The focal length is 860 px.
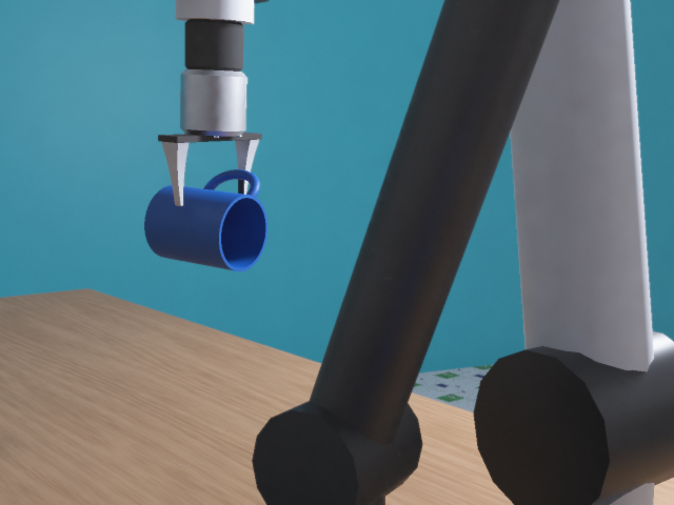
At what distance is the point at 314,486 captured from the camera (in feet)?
1.308

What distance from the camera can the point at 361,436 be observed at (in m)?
0.399

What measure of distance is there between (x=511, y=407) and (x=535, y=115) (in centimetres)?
16.9

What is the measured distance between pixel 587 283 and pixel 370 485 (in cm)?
17.3

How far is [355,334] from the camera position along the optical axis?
390 mm

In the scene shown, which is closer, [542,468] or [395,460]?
[395,460]

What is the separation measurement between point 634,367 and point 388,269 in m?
0.187

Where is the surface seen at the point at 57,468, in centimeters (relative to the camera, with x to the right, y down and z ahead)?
(-25.1, 19.5, 77.9)

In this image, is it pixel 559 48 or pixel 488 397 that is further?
pixel 488 397

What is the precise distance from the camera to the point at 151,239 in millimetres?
852

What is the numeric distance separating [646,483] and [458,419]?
0.443 metres

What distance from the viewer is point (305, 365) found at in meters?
1.145

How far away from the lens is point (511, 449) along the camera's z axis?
1.632ft

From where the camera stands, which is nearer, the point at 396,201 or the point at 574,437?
the point at 396,201

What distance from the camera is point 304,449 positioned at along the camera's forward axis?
1.310 ft

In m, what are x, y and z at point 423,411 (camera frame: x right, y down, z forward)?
(0.096, 0.177, 0.951)

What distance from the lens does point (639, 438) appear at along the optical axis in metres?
0.462
